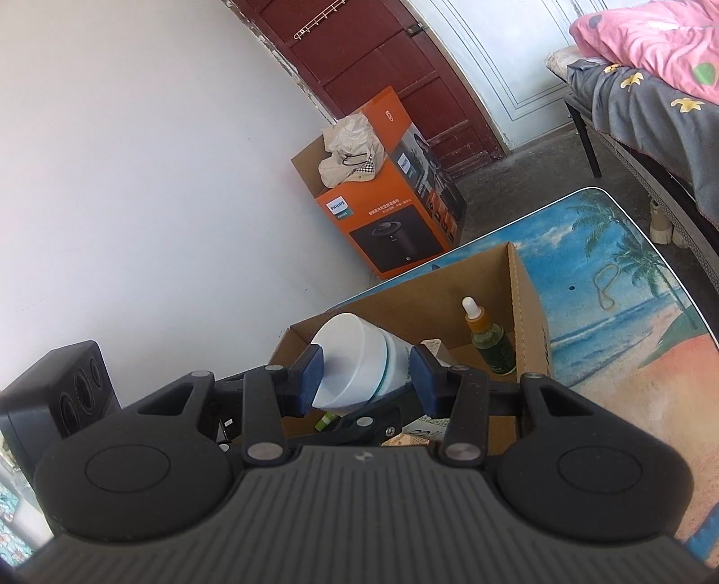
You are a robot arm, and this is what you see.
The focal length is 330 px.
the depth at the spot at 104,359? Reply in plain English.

Relative to the camera, the spot at 104,359 sits at a depth of 70.0 cm.

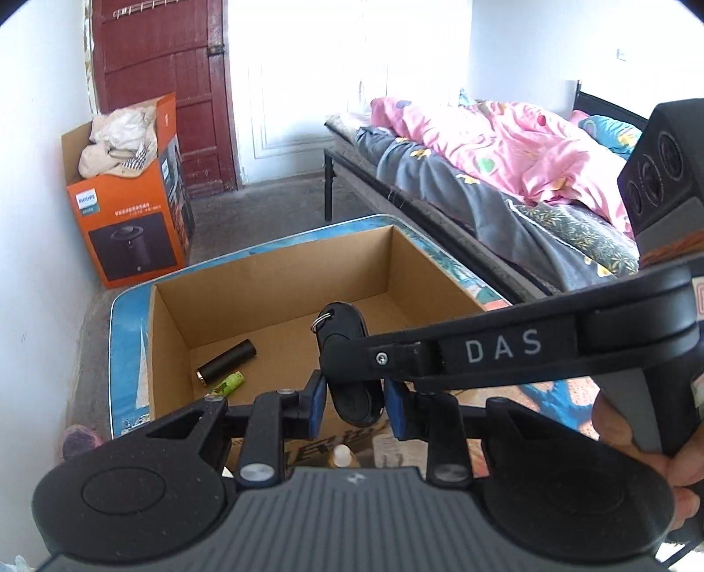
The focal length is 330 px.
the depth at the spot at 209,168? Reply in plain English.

Relative to the camera, the spot at 209,168 sits at a depth of 180.9 cm.

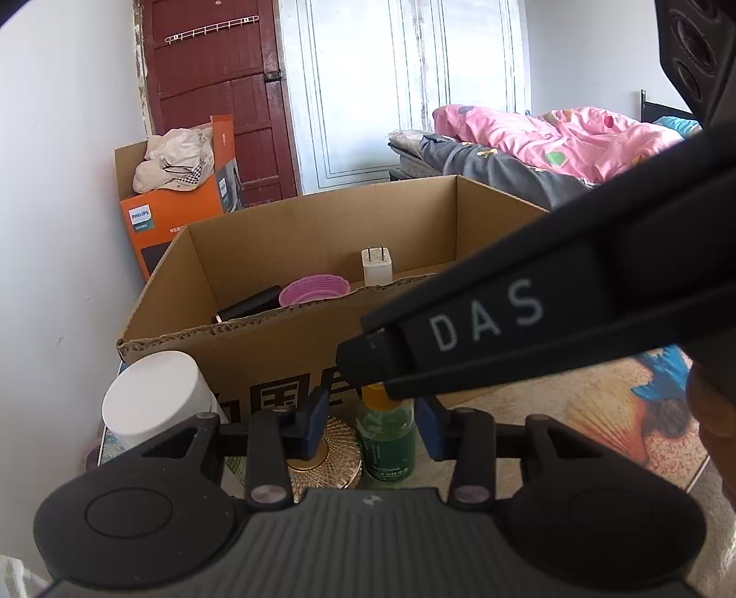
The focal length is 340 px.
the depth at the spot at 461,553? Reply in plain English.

Relative to the camera, the spot at 461,553 sits at a depth of 4.5 cm.

